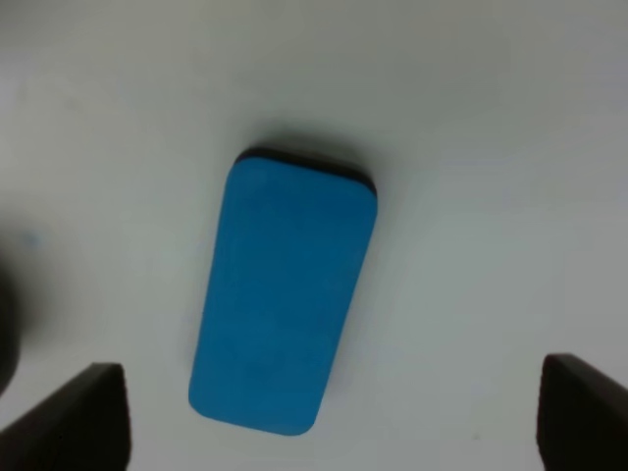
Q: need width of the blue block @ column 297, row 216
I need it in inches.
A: 2.1 in.
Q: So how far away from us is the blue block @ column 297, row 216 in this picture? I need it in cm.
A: 21.1 cm.
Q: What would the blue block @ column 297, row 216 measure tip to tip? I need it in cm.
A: 11.2 cm.
